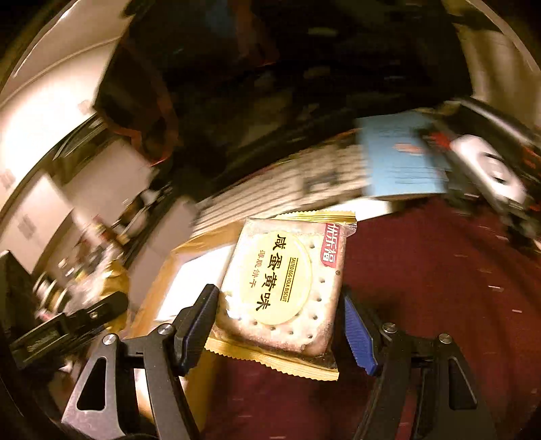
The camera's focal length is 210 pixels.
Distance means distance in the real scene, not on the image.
Tell me the distance between pixel (277,296) and pixel (163,223).
Approximately 121.3 centimetres.
Pick the farther one: pixel (424,289) or pixel (270,94).
Pixel (270,94).
Does pixel (407,292) appear deeper in the image than pixel (277,296)? Write 1 for yes and 0 for no.
1
Depth of pixel (435,205) from the viewer?
Approximately 16.9 centimetres.
